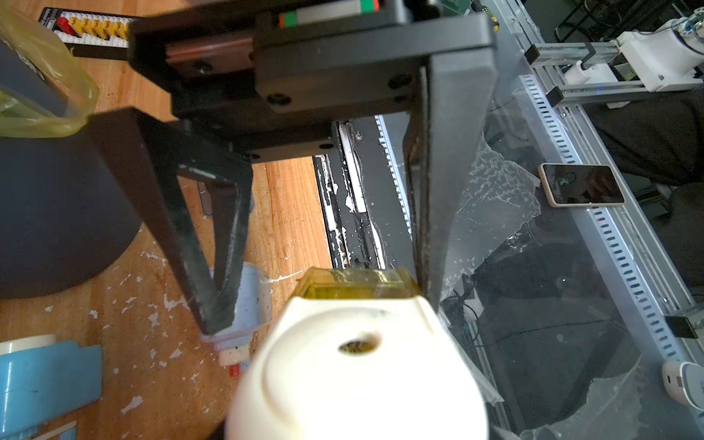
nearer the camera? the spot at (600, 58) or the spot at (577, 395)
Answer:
The spot at (577, 395).
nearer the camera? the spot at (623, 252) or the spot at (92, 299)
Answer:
The spot at (92, 299).
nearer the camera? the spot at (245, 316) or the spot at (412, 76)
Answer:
The spot at (412, 76).
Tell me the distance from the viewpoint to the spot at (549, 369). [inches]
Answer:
13.2 inches.
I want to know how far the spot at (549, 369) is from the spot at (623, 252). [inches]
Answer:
9.9 inches.
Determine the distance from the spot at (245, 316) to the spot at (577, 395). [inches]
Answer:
17.1 inches.
